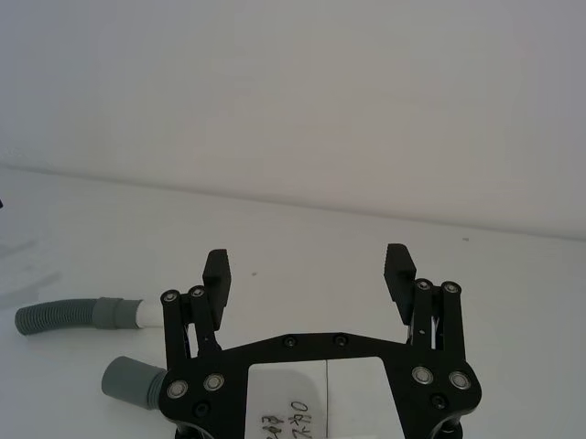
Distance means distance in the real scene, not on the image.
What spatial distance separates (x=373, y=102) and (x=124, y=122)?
0.323 m

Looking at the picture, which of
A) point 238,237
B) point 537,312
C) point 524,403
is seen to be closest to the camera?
point 524,403

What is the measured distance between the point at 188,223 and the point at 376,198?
234mm

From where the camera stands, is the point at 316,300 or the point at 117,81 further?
the point at 117,81

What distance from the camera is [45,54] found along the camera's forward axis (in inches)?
17.17

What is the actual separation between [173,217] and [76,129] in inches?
7.84

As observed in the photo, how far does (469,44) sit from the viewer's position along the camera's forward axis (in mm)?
346

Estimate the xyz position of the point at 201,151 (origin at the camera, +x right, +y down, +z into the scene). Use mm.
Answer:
(-120, -88, 465)

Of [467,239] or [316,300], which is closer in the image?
[316,300]

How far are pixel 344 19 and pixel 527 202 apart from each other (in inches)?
11.69

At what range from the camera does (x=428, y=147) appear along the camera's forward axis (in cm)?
40.5

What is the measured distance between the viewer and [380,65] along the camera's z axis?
365 millimetres

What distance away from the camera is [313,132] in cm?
41.4

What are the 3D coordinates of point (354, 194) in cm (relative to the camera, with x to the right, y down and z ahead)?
(7.5, -3.2, 45.2)

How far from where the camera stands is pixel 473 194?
1.410 feet

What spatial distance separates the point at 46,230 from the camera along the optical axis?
0.415 m

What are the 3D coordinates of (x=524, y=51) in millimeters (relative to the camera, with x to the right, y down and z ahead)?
(220, -161, 341)

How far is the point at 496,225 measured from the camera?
449mm

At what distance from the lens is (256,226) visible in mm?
436

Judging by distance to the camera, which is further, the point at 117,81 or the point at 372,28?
the point at 117,81

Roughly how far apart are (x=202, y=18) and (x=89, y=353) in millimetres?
344

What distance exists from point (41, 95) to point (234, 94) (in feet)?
0.879

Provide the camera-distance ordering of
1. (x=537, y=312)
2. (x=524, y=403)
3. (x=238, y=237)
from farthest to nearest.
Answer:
(x=238, y=237) → (x=537, y=312) → (x=524, y=403)
